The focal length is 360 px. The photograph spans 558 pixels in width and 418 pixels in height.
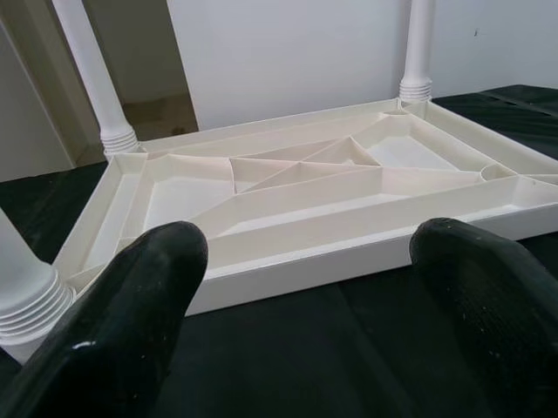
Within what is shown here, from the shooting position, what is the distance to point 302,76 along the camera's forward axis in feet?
1.772

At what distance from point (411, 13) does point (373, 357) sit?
457 millimetres

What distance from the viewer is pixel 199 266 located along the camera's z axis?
9.2 centimetres

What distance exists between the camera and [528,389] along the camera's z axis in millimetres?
62

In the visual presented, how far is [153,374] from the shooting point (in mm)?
67

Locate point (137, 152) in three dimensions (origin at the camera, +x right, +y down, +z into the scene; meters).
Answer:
(-0.184, -0.071, 0.447)

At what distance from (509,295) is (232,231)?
270mm

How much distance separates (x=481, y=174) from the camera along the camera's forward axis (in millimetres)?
301

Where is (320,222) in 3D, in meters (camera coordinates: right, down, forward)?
(0.029, 0.010, 0.271)

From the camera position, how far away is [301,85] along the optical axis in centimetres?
54.6

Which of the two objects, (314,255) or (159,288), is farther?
(314,255)

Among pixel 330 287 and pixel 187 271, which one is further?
pixel 330 287

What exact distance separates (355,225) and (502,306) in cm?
20.8

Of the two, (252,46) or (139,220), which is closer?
(139,220)

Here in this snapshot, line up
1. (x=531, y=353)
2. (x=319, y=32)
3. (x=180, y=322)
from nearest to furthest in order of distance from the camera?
1. (x=531, y=353)
2. (x=180, y=322)
3. (x=319, y=32)

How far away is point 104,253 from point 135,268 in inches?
9.70

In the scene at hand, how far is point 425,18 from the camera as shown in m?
0.458

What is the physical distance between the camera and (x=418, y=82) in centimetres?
49.4

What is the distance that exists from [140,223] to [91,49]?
0.763 feet

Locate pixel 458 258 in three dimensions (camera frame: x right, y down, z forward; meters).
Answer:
(0.039, 0.011, 0.079)

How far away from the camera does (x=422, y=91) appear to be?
1.629ft

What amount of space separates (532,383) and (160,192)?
0.380 meters

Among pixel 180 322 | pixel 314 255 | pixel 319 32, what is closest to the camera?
pixel 180 322
